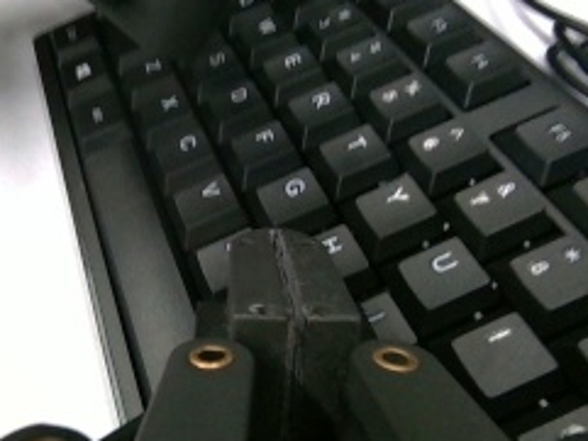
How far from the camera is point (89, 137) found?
15.2 cm

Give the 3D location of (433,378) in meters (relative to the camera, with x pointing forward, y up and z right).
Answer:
(0.065, -0.019, 0.016)

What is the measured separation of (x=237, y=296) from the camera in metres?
0.075

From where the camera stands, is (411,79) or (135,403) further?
(411,79)

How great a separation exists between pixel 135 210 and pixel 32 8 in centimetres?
14.9

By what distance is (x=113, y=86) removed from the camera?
0.542 feet

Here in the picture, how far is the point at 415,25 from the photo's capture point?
0.157 metres

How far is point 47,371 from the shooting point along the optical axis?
0.419ft

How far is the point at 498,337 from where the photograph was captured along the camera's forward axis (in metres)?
0.105

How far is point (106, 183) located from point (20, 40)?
117 mm

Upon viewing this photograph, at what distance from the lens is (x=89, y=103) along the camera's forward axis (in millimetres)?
161

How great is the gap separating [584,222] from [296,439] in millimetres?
81

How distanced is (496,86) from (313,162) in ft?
0.164

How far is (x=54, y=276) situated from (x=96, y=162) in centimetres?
3.5

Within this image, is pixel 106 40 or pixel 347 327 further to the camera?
pixel 106 40

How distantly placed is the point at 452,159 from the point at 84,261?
94mm

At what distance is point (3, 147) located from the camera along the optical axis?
6.95 inches

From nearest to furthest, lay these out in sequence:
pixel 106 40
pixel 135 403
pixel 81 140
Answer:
pixel 135 403, pixel 81 140, pixel 106 40

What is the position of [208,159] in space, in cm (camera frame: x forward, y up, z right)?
(14.0, 1.6, -2.3)

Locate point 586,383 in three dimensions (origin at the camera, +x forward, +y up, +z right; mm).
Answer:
(101, -29, 51)

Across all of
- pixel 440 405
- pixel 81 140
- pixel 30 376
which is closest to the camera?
pixel 440 405

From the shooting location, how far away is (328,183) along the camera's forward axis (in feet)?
0.441

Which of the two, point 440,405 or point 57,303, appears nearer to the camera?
point 440,405
